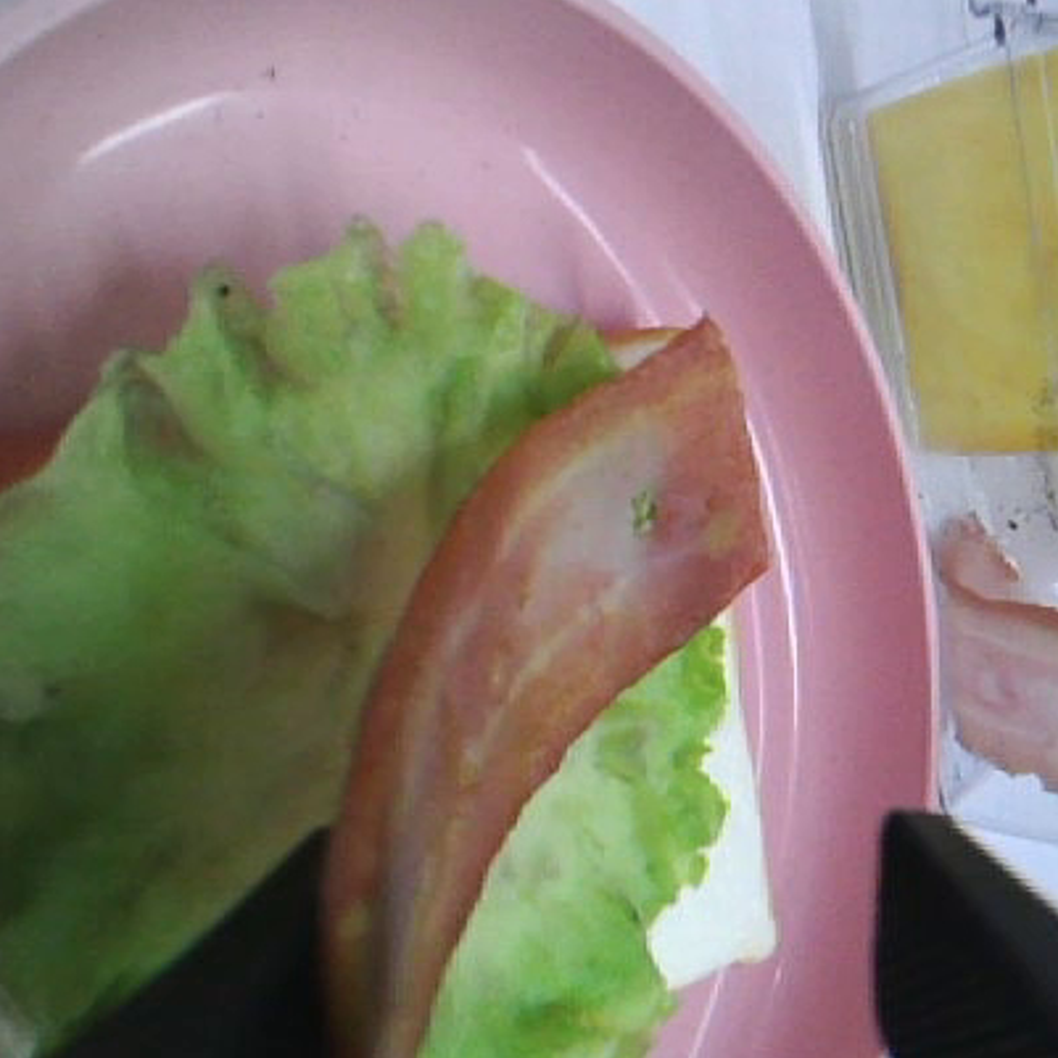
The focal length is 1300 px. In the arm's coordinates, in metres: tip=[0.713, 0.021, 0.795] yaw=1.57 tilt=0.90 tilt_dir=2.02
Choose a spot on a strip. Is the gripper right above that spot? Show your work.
Strip: at (610, 534)
Spot straight below the gripper: (494, 878)
Gap right in the picture ≈ 0.042 m
Gap up in the picture ≈ 0.035 m
Picture right, in the arm's axes = (cos(yaw), sin(yaw)) = (cos(1.57), sin(1.57)) = (0.001, 1.000)
Picture up, in the arm's axes = (-sin(yaw), cos(yaw)) = (-1.000, 0.001)
Move = gap right × picture right + gap up × picture up = 0.042 × (0.001, 1.000) + 0.035 × (-1.000, 0.001) = (-0.035, 0.042) m
Goal = tip + move = (0.713, 0.021) + (-0.035, 0.042) = (0.678, 0.063) m
Distance to move = √((-0.035)² + 0.042²) = 0.055 m
Lined up (within 0.02 m)? 0.055 ≥ 0.02, so no
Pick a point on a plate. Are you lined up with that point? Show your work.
Plate: at (11, 228)
Spot straight below the gripper: (494, 878)
Gap right in the picture ≈ -0.028 m
Gap up in the picture ≈ 0.066 m
Picture right, in the arm's axes = (cos(yaw), sin(yaw)) = (cos(1.57), sin(1.57)) = (0.001, 1.000)
Picture up, in the arm's axes = (-sin(yaw), cos(yaw)) = (-1.000, 0.001)
Move = gap right × picture right + gap up × picture up = -0.028 × (0.001, 1.000) + 0.066 × (-1.000, 0.001) = (-0.066, -0.028) m
Goal = tip + move = (0.713, 0.021) + (-0.066, -0.028) = (0.647, -0.007) m
Distance to move = √((-0.066)² + (-0.028)²) = 0.072 m
Lined up (within 0.02 m)? 0.072 ≥ 0.02, so no
